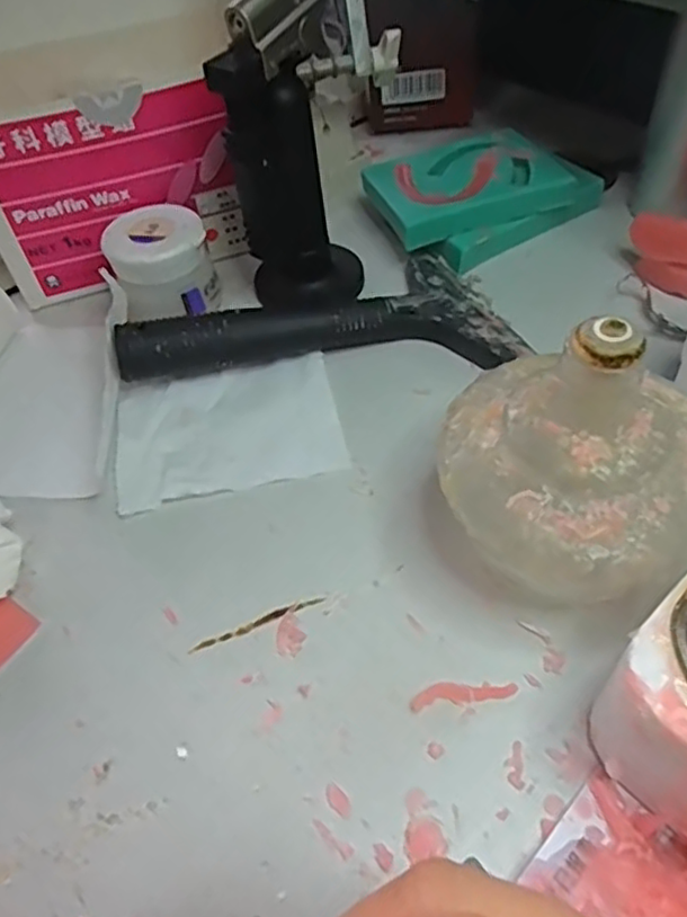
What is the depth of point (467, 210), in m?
0.38
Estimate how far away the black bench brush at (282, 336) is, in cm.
34.5
